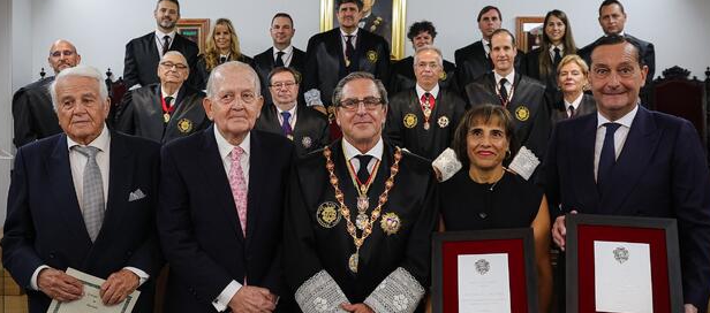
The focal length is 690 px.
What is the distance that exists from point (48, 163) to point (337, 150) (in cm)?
105

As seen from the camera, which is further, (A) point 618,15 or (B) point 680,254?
(A) point 618,15

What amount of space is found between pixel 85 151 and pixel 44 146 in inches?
6.4

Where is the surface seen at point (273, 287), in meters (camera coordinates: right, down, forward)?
(-0.29, 0.47, 2.49)

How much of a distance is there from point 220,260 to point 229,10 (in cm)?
561

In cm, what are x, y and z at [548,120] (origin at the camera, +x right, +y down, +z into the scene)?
(134, -25, 480)

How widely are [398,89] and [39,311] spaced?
4030 mm

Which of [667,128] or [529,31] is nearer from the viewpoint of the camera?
[667,128]

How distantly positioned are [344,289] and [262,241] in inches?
13.6

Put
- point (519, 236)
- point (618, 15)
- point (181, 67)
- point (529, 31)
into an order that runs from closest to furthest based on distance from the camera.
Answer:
point (519, 236) → point (181, 67) → point (618, 15) → point (529, 31)

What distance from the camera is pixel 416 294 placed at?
95.3 inches

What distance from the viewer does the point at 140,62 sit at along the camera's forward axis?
6449 mm

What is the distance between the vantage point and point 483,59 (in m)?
6.27

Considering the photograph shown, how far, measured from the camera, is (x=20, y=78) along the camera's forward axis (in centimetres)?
762

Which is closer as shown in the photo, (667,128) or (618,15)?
(667,128)

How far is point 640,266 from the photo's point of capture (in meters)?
2.23

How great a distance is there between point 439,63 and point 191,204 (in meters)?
2.67

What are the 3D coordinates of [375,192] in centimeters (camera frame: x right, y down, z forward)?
(7, 13, 250)

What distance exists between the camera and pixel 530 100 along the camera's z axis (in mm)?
4805

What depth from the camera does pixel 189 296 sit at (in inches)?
99.7

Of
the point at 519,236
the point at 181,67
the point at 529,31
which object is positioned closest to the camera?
the point at 519,236

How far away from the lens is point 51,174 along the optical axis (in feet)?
8.26

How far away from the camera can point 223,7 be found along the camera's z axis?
767 cm
